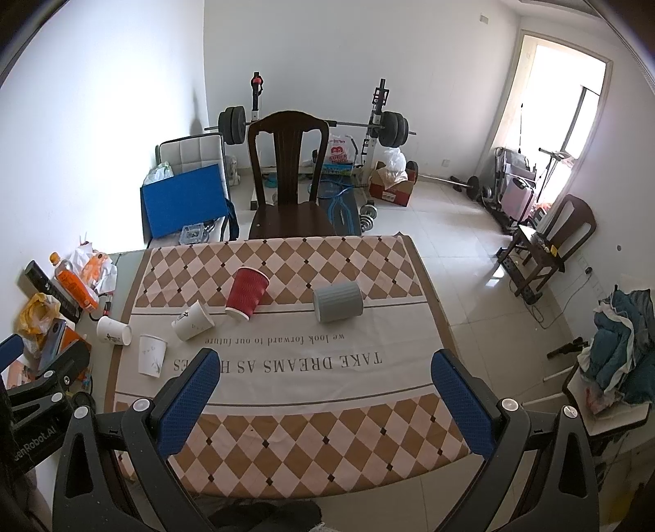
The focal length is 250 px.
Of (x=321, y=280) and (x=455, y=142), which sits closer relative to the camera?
(x=321, y=280)

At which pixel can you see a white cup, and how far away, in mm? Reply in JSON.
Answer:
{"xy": [192, 321], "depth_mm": 512}

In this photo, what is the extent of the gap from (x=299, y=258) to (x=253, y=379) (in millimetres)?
368

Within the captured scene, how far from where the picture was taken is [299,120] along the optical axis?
1111 mm

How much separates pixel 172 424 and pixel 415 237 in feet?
6.890

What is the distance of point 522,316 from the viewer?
5.118 ft

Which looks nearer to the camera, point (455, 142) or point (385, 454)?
point (385, 454)

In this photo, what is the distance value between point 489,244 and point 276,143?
2.087 m

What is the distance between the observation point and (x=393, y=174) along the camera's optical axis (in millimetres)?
2023

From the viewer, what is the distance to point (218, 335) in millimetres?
561

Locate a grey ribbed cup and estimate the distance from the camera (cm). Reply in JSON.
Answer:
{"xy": [337, 302], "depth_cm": 56.1}

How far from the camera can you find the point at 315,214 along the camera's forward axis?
1417mm

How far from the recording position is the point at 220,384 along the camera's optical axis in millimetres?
487

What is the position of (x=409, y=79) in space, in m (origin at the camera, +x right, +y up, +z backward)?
(0.768, 1.825, -1.689)

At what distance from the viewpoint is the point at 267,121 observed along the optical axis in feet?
3.559

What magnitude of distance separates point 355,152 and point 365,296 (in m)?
1.942

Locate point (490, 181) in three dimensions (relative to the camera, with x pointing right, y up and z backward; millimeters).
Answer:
(2060, 1201, -2495)

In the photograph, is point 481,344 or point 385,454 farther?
point 481,344

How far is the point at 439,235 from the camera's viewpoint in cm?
203.7
